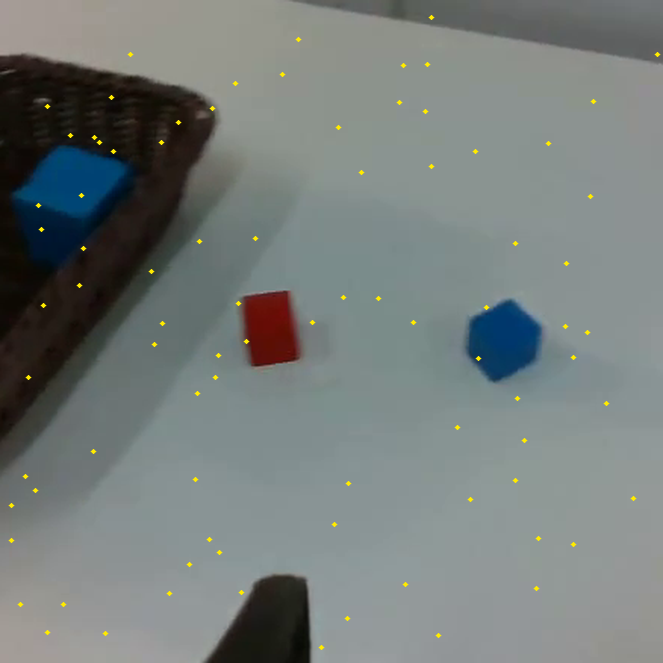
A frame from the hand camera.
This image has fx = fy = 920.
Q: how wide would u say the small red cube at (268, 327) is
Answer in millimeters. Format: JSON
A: {"value_mm": 29}
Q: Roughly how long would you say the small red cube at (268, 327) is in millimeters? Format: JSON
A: {"value_mm": 41}
